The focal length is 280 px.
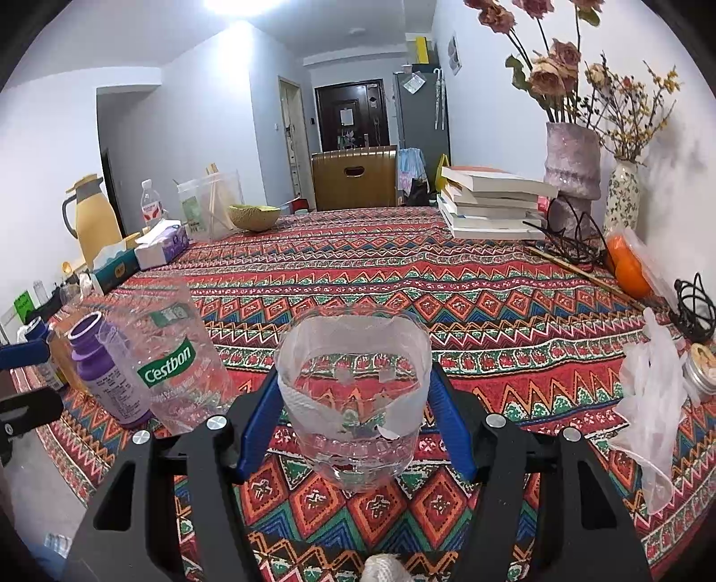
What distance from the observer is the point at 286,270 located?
414 millimetres

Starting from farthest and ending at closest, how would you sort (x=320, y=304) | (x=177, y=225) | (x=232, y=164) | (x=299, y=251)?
(x=232, y=164), (x=177, y=225), (x=299, y=251), (x=320, y=304)

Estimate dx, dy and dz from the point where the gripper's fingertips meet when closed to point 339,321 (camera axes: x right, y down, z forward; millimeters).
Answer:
(-9, -25, 1)

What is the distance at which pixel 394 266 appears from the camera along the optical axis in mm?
385

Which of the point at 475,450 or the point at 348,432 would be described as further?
the point at 348,432

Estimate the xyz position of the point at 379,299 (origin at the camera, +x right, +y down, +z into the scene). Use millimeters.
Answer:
(26, 3, 315)

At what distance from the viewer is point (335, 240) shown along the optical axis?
1.675 feet

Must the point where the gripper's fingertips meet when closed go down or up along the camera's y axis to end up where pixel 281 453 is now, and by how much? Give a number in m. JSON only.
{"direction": "down", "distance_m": 0.069}

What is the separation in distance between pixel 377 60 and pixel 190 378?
16.687ft

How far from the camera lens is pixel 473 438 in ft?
0.227

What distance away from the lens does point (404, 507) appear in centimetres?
12.1

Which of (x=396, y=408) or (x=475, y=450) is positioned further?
(x=396, y=408)

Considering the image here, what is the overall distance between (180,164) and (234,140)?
32.33 inches

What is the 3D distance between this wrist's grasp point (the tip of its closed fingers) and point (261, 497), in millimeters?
106

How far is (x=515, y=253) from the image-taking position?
0.378m

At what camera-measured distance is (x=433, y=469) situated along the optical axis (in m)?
0.139

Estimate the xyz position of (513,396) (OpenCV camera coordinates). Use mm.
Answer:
(118, 76, 174)

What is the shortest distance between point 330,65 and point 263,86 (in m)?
2.010

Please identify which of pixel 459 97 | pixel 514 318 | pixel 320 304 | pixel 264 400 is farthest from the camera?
pixel 459 97

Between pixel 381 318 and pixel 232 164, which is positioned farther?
pixel 232 164

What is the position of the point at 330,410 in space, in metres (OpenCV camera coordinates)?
(-0.009, 0.040, 0.091)

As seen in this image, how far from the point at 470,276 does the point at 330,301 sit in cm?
18.0

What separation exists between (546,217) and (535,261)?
0.190 m

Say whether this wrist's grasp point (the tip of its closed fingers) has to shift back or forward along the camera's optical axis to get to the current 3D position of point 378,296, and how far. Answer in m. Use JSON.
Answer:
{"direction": "forward", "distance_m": 0.193}

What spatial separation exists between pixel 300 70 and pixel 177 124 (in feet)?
7.074

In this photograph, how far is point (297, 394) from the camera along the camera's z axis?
94mm

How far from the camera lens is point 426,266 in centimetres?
36.7
